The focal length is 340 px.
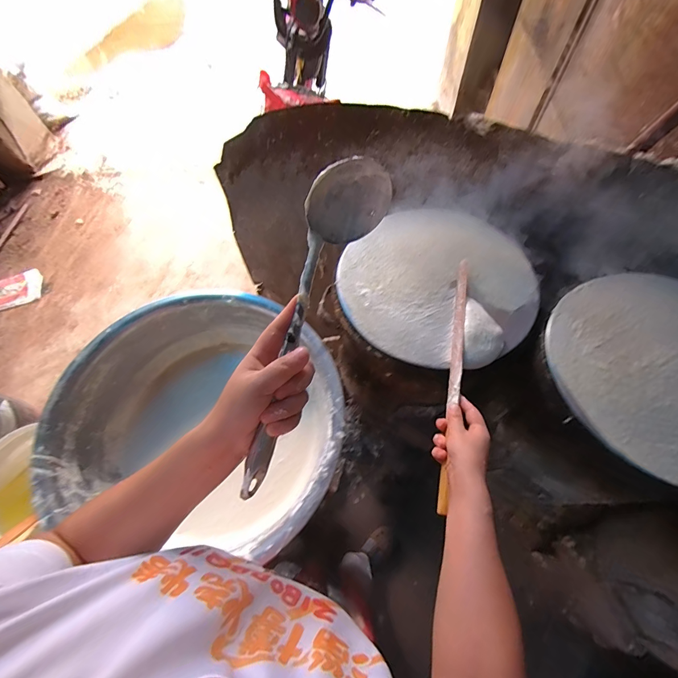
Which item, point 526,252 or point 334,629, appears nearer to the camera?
point 334,629

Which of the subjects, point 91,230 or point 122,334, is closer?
point 122,334

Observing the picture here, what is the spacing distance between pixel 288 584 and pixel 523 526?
122.6 centimetres

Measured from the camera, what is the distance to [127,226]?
2167 millimetres

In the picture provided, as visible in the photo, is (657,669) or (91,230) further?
(91,230)

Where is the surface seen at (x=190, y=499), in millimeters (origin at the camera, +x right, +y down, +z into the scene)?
(-140, 151, 319)

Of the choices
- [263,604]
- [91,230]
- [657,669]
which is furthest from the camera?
[91,230]

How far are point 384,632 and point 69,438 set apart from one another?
1074 mm

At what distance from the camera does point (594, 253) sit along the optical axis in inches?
20.23

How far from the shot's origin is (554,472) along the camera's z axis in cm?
68.2

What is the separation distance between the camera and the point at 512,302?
0.616 metres

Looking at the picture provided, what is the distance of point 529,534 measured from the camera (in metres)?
1.187

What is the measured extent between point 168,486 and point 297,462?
466 mm

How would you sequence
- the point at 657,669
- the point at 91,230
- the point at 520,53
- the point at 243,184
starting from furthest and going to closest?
1. the point at 91,230
2. the point at 520,53
3. the point at 657,669
4. the point at 243,184

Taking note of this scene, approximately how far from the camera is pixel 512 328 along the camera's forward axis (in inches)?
23.31

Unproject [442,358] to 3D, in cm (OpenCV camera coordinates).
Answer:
(17.8, 3.4, 57.7)

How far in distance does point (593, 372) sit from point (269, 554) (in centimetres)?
60.8

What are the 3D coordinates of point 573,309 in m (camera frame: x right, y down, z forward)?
(0.424, -0.054, 0.610)

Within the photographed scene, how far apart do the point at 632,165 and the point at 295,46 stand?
120.2cm

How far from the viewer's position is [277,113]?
0.740 m

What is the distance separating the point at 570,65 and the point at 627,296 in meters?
0.997

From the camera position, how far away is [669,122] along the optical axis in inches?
26.31

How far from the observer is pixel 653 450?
19.54 inches
